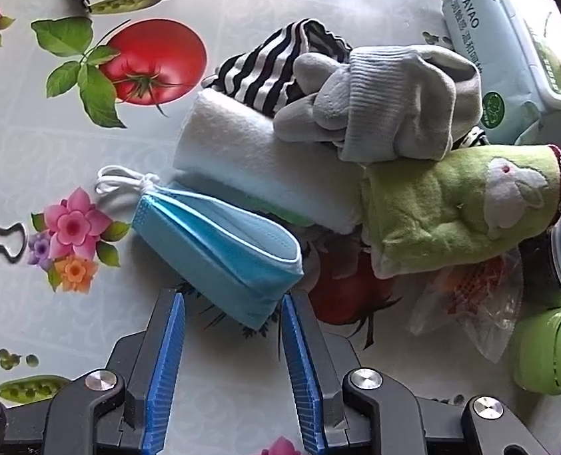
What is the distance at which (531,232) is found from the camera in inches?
7.68

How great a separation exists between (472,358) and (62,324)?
0.789 ft

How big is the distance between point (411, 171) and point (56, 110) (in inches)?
8.11

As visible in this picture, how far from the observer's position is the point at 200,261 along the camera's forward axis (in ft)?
0.62

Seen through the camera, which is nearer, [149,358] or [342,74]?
[149,358]

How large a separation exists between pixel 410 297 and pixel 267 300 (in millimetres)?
91

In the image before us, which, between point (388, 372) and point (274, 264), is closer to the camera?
point (274, 264)

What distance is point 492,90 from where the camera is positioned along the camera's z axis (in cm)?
23.3

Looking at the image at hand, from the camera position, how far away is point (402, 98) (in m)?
0.17

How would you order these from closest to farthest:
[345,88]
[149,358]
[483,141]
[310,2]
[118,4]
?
[149,358] < [345,88] < [483,141] < [118,4] < [310,2]

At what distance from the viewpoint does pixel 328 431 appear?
73 millimetres

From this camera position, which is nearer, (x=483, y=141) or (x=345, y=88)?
(x=345, y=88)

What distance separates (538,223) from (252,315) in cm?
15.8

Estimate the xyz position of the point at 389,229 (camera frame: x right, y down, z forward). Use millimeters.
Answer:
(51, 1, 188)

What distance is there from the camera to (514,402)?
0.743 feet

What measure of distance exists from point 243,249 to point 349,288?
0.07m

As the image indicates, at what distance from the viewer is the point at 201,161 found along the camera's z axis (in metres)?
0.20

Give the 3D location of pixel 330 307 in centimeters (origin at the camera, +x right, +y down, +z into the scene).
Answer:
(2.8, 4.4, 22.1)

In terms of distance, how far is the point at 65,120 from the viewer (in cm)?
21.6

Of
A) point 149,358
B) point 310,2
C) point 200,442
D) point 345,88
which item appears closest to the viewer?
point 149,358

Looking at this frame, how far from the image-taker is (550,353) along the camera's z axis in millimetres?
195

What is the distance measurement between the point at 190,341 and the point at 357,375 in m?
0.14

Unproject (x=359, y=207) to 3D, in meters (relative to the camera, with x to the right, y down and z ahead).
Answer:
(0.040, -0.010, 0.204)
